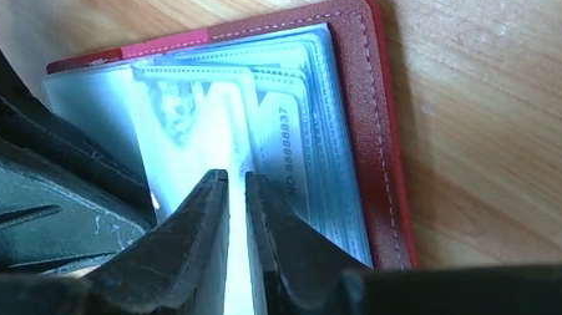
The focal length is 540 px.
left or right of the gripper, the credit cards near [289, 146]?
With respect to the fingers, the credit cards near [289, 146] is located on the right.
